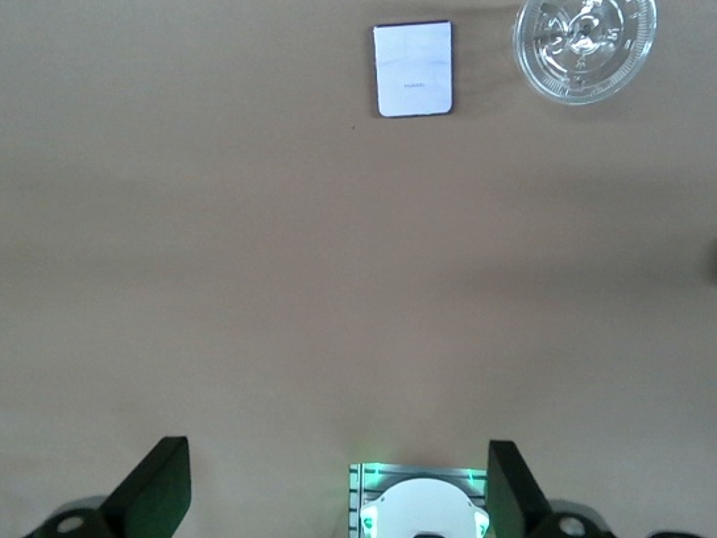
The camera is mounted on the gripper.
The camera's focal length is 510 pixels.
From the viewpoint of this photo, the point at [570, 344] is 24.4 inches away.
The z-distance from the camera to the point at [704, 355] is 24.0 inches.
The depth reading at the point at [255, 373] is 26.5 inches.
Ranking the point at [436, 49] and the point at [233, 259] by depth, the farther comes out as the point at [233, 259].
